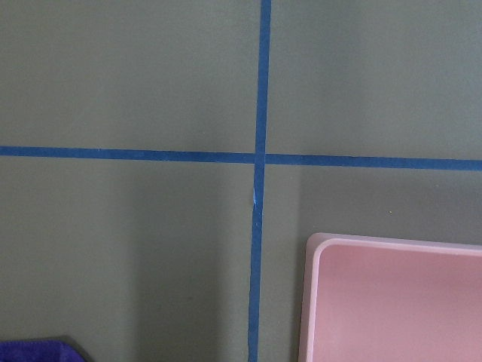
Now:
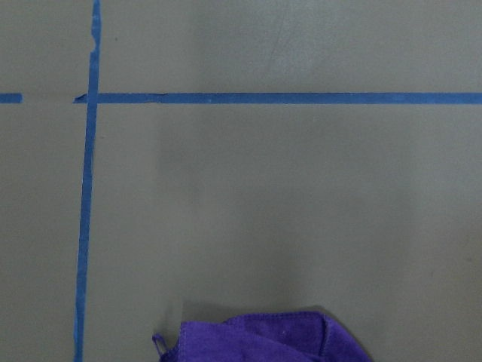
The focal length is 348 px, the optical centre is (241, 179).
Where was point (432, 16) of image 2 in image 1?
[169, 83]
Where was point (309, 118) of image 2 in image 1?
[63, 171]
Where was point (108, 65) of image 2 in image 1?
out of view
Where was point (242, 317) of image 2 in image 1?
[1, 344]
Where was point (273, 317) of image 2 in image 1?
[28, 344]
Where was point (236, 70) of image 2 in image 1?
[2, 127]
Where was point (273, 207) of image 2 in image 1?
[31, 249]
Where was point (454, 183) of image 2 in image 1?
[181, 231]
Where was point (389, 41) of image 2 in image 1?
[132, 105]
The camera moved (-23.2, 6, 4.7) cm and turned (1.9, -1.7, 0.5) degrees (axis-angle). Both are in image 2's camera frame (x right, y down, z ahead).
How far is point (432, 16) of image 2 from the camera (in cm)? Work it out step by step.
Match in image 1: (169, 83)
Lens distortion: small
Corrected for the turn = (169, 83) rotated by (-1.9, 1.7, -0.5) degrees = (179, 96)
Parallax in x = 179 − 432 = -253 px
Pixels from centre = 179 − 241 = -62 px
Depth = (focal length × move right − pixels from centre × move ahead) ÷ parallax = (348 × (-23.2) − (-62) × 4.7) ÷ (-253) = (-8073.6 − (-291.4)) ÷ (-253) = -7782.2 ÷ (-253) = 30.8 cm
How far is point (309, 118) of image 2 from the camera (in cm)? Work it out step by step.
Match in image 1: (63, 171)
Lens distortion: small
Corrected for the turn = (63, 171) rotated by (-1.9, 1.7, -0.5) degrees = (76, 184)
Parallax in x = 76 − 309 = -233 px
Pixels from centre = 76 − 241 = -165 px
Depth = (focal length × move right − pixels from centre × move ahead) ÷ parallax = (348 × (-23.2) − (-165) × 4.7) ÷ (-233) = (-8073.6 − (-775.5)) ÷ (-233) = -7298.1 ÷ (-233) = 31.3 cm
